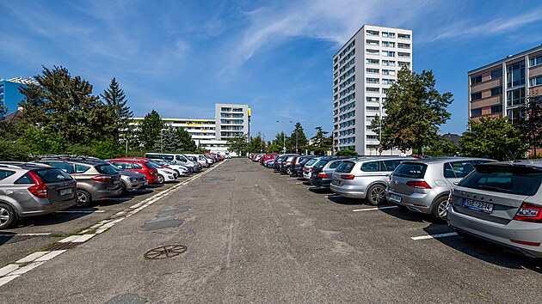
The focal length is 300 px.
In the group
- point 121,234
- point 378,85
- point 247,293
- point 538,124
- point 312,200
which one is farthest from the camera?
point 378,85

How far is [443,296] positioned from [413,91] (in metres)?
39.5

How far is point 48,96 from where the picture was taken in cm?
3419

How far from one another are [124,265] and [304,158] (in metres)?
18.1

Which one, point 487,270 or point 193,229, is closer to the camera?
point 487,270

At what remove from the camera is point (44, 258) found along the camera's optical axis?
16.7 ft

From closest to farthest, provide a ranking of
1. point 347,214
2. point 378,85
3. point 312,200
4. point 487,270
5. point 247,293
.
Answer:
point 247,293, point 487,270, point 347,214, point 312,200, point 378,85

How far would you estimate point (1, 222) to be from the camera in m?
6.98

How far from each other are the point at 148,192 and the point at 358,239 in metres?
11.2

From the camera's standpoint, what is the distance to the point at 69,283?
4020mm

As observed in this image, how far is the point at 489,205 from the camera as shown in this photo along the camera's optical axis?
4547mm

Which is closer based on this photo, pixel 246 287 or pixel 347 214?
pixel 246 287

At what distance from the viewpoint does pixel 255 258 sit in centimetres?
482

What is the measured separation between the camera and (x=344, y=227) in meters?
6.84

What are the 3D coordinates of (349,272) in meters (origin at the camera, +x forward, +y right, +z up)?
(4.18, 1.09, -1.67)

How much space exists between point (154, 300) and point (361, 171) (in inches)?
307

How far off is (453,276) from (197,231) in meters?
4.82

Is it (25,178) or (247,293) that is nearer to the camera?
(247,293)

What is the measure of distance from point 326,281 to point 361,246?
1736 millimetres

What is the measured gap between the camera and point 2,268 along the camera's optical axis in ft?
15.3

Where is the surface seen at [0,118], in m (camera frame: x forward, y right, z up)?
(51.84, -46.32, 5.82)

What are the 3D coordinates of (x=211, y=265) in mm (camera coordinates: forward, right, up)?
(4531, -895, -1706)

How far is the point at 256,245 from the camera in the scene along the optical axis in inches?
217
